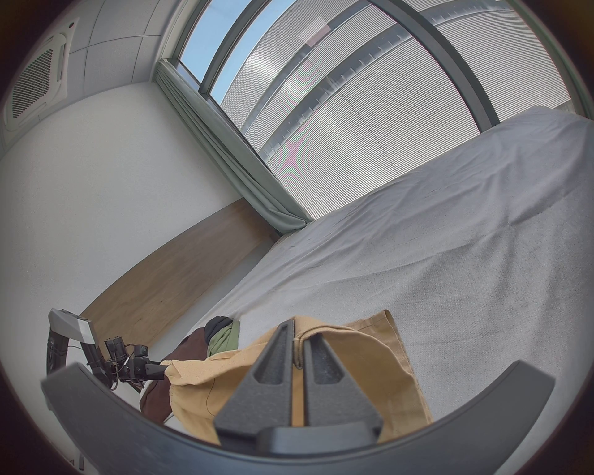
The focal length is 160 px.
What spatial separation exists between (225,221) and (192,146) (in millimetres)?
783

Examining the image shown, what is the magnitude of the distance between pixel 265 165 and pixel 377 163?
2.558 feet

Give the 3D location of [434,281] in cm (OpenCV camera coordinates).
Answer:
(19.5, 6.1, 17.6)

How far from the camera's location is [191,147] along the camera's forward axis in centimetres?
112.6

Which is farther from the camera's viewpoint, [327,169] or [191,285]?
[327,169]

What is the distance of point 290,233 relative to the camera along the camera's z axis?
120.0cm

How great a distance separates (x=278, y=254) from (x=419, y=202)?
733mm

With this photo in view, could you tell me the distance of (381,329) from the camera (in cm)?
17.2

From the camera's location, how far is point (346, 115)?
756 millimetres

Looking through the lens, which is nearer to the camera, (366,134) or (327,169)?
(366,134)

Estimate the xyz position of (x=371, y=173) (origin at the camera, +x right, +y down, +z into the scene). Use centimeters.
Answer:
(45.2, -38.8, 86.4)

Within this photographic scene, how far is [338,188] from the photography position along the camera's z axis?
101.0 cm

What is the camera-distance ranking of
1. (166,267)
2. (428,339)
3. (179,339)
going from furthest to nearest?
(166,267) → (179,339) → (428,339)

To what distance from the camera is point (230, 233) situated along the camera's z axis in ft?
3.610

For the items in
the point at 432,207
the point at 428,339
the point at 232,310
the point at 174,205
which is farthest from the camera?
the point at 174,205

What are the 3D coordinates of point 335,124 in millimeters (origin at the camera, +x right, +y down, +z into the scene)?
(237, -670, 813)

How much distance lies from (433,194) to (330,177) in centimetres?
72.4

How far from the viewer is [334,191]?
3.392 feet

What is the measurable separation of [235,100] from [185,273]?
135.7 centimetres

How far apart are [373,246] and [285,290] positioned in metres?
0.281

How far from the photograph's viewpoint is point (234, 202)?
3.967 feet

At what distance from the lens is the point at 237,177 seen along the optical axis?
1.141 meters

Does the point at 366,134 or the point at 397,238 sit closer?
the point at 397,238
